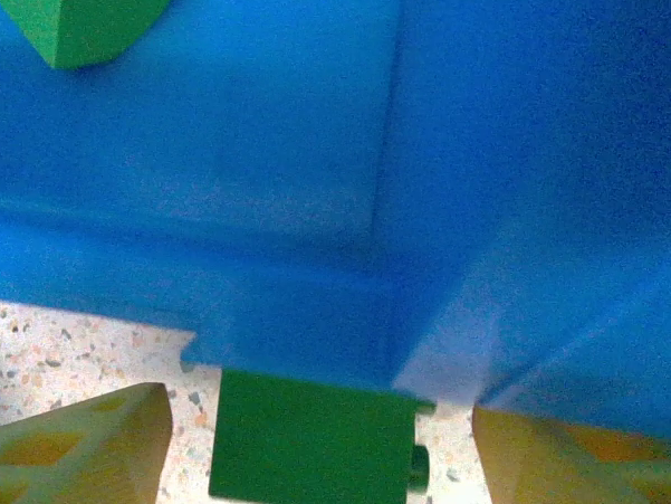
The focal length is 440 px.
lateral gap from the gripper to the green hollow brick located at (x=82, y=15) (cm; count right as positive) ... -5.5
jaw tips to the green hollow brick located at (x=82, y=15) forward along the gripper's pointing direction (cm) ... 4.4
Camera frame vertical offset sign from the tool axis for the green hollow brick located at (x=82, y=15) ... up
